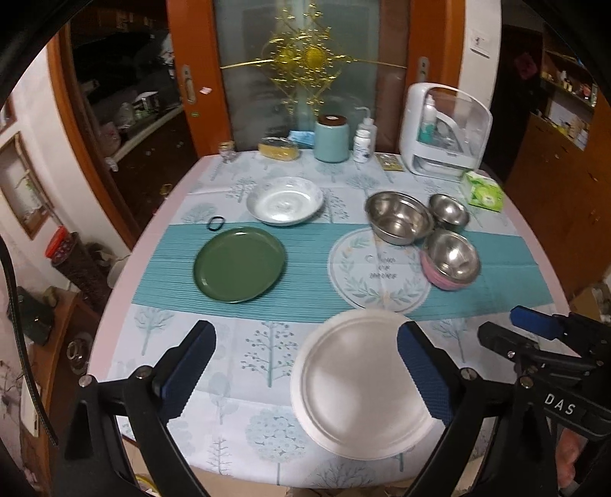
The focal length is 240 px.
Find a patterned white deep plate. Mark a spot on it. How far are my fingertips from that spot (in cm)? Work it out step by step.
Where the fingertips would meet: at (303, 320), depth ≈ 13.1 cm
Patterned white deep plate: at (285, 200), depth ≈ 54.5 cm
Ahead = object depth - fingertip depth = 54.5 - 13.1 = 41.4 cm
Right of the fingertips ≈ -4.3 cm
Down from the fingertips ≈ -17.4 cm
Straight-line distance = √(ahead² + right² + down²) = √(41.4² + (-4.3)² + (-17.4)²) = 45.1 cm
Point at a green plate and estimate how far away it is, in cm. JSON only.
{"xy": [239, 263], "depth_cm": 42.8}
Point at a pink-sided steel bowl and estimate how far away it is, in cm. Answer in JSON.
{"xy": [450, 259], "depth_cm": 38.1}
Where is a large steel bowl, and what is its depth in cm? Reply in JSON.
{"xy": [399, 217], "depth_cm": 49.3}
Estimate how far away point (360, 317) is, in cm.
33.9
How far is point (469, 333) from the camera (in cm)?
32.1
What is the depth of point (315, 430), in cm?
23.9
